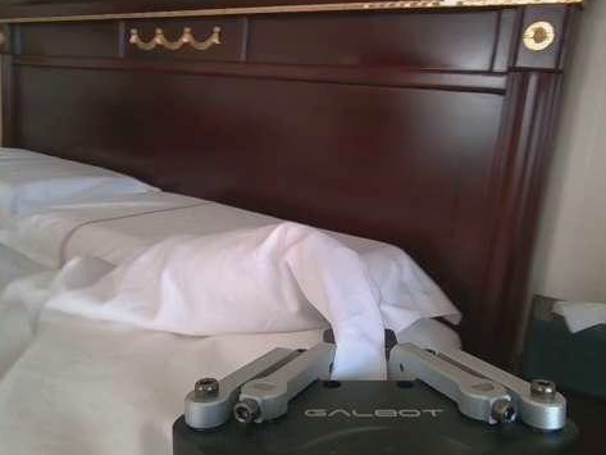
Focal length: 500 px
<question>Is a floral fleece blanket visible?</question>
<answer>nope</answer>
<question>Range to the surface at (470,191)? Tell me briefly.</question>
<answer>It's 32.9 inches away.</answer>
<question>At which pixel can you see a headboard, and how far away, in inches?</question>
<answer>(313,128), 39.7 inches</answer>
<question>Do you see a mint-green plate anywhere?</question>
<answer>nope</answer>
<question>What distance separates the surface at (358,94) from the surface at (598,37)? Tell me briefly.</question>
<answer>It comes to 16.9 inches.</answer>
